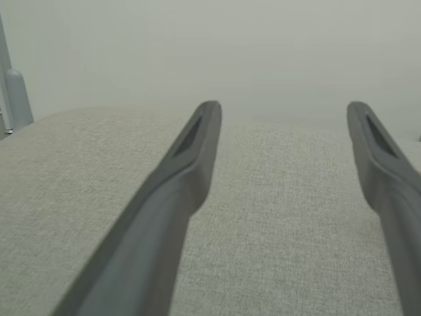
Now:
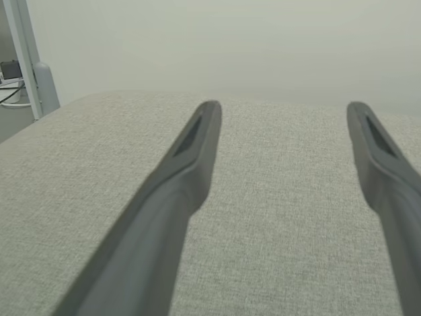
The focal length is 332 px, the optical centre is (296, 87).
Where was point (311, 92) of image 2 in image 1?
[305, 108]
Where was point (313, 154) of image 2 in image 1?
[315, 194]
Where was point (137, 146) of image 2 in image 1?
[109, 182]
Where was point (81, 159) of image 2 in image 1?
[39, 199]
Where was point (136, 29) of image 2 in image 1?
[118, 36]
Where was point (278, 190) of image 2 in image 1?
[276, 243]
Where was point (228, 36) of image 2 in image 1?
[218, 47]
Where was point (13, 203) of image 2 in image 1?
out of view
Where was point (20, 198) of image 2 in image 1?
out of view
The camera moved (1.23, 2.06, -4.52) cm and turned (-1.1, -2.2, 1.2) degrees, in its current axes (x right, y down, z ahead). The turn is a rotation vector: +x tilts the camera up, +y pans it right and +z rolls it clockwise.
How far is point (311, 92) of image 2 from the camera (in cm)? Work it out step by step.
In image 1: (305, 108)
Lens distortion: small
With the camera's turn undone = (305, 108) rotated by (1.1, 2.2, -1.2) degrees = (318, 101)
Shift in y = 101 - 92 = 9 px, too small to triangulate
Depth ~ 77.9 cm
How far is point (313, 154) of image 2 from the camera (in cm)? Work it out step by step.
In image 1: (315, 194)
Lens distortion: small
With the camera's turn undone = (315, 194) rotated by (1.1, 2.2, -1.2) degrees = (330, 187)
Shift in y = 187 - 154 = 33 px
Pixels from centre = 187 - 87 = 100 px
Depth = (focal length * move down - pixels from centre * move ahead) / shift = (332 * 2.06 - 100 * (-4.52)) / 33 = (683.92 - (-452)) / 33 = 1135.92 / 33 = 34.4 cm
